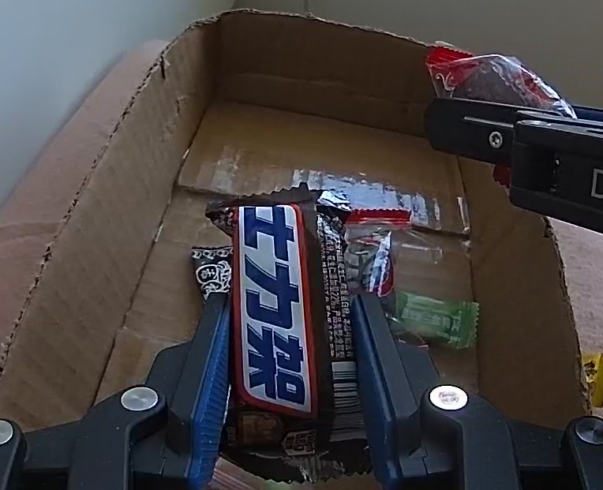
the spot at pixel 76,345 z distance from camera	15.5 cm.
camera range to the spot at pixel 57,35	23.9 cm.
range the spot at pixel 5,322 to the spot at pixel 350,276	15.8 cm.
